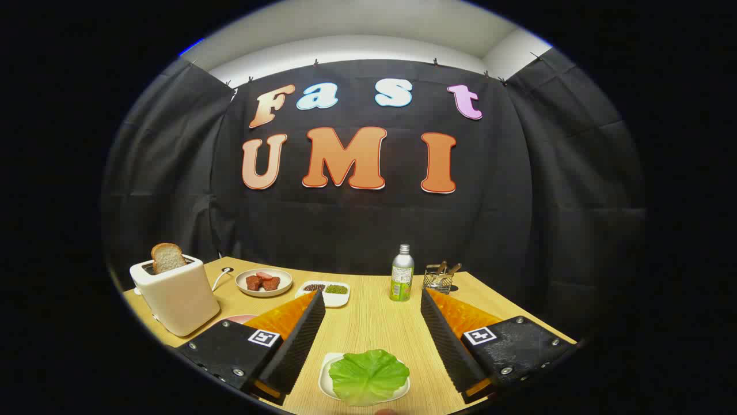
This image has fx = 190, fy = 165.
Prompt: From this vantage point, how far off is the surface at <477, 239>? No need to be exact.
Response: 772mm, roughly.

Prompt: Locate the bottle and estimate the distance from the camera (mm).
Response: <402, 274>, 501mm

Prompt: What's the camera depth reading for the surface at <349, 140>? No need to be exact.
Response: About 781mm from the camera.

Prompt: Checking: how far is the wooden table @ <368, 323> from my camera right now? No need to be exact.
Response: Roughly 408mm.

